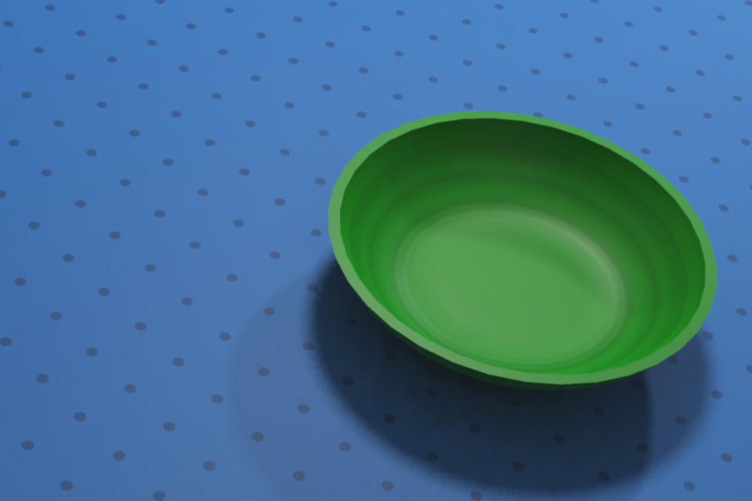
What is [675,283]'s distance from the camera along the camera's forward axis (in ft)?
1.56

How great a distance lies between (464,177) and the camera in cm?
50.0

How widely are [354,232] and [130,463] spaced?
0.09 metres

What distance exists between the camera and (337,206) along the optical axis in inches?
18.28

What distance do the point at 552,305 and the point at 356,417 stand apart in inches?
2.61

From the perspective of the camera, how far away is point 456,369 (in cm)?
43.5

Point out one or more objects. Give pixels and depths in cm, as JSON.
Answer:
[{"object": "bowl", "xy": [522, 250], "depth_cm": 48.9}]

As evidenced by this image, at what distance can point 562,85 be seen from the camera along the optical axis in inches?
21.72

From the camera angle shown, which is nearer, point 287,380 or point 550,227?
point 287,380

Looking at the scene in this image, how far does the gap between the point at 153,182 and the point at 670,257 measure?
141 mm

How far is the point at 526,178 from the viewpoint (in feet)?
1.65

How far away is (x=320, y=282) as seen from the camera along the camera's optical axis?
0.47 metres

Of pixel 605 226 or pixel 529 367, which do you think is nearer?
pixel 529 367

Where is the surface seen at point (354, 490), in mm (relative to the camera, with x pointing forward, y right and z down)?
(425, -5, 56)

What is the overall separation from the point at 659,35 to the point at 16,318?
0.779 ft

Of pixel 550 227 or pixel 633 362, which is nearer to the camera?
pixel 633 362

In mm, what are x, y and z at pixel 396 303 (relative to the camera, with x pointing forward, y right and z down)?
(464, 5, 14)

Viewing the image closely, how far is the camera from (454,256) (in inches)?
19.02
